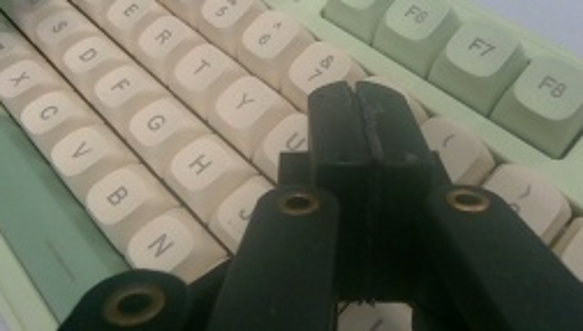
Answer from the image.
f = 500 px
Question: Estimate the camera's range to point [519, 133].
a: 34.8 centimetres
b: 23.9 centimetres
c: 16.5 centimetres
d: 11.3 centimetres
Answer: d

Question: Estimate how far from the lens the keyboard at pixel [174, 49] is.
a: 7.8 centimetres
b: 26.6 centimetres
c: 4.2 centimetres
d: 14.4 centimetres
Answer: d

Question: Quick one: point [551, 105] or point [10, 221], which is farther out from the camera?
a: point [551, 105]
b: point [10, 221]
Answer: b

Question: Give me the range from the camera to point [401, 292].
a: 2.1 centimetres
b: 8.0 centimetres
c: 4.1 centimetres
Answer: b

